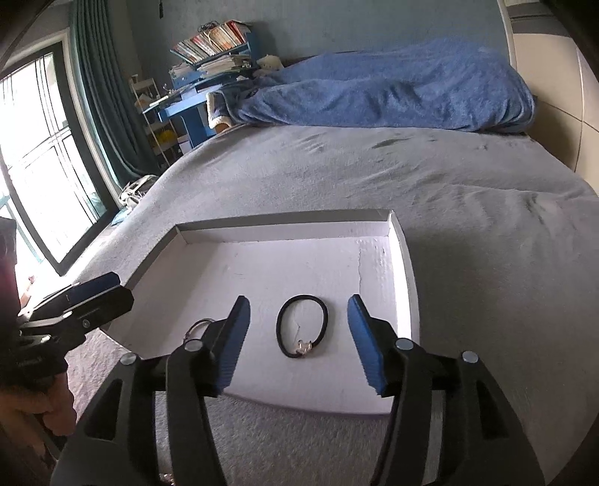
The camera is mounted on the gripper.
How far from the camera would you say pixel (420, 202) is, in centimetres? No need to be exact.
29 centimetres.
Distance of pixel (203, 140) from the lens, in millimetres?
1733 millimetres.
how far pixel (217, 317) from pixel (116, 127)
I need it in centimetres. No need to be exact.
204 centimetres.
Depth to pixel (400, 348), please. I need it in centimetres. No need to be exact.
7 centimetres.
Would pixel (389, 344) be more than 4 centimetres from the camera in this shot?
Yep.
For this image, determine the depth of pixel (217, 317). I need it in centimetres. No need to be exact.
21 centimetres.
